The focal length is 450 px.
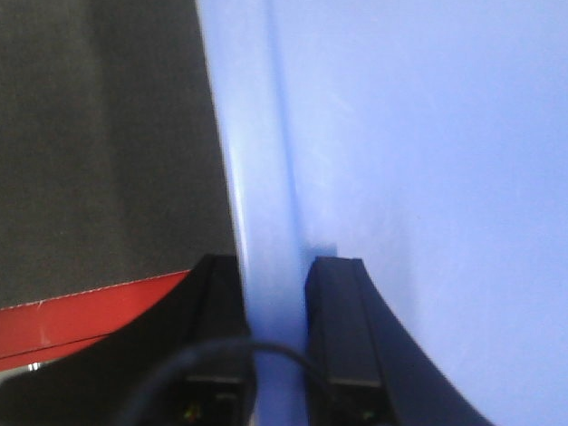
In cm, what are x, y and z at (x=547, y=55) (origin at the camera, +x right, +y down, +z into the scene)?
(9.2, -5.5, 15.7)

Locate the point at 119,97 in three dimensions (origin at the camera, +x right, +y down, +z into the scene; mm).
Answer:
(-106, -74, 283)

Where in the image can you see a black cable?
[221, 353]

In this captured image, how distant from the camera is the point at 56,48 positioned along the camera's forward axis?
0.920 feet

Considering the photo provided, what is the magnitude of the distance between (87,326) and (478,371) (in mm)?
222

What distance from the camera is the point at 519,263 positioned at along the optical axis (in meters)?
0.16

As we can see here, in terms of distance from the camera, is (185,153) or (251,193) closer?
(251,193)

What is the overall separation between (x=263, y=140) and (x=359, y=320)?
0.139 ft

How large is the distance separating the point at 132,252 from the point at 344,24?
7.73 inches

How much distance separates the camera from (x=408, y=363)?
0.248 ft

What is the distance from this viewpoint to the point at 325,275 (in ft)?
0.34

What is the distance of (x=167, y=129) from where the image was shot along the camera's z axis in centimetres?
28.4

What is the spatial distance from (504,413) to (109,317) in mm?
219

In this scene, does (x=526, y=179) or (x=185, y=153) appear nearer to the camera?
(x=526, y=179)

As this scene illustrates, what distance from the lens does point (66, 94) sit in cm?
28.1

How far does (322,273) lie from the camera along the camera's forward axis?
4.09 inches

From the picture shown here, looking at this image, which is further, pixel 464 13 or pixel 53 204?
pixel 53 204

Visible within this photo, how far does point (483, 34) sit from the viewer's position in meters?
0.15
